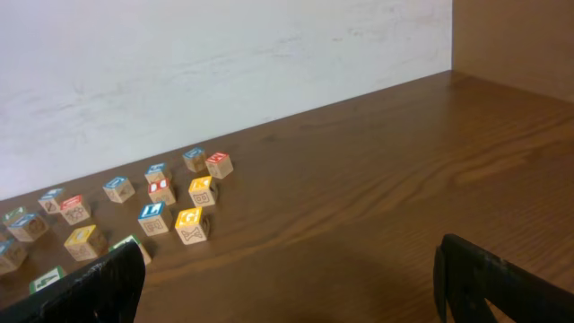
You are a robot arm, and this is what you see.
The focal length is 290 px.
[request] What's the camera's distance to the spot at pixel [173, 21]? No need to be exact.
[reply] Around 0.50 meters
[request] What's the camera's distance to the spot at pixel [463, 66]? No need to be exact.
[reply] Around 0.64 meters
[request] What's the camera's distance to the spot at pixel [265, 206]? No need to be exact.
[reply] Around 0.39 meters
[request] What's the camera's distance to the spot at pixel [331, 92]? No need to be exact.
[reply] Around 0.64 meters
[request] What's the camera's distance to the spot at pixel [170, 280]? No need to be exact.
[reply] Around 0.31 meters
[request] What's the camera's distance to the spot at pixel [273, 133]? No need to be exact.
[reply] Around 0.58 meters
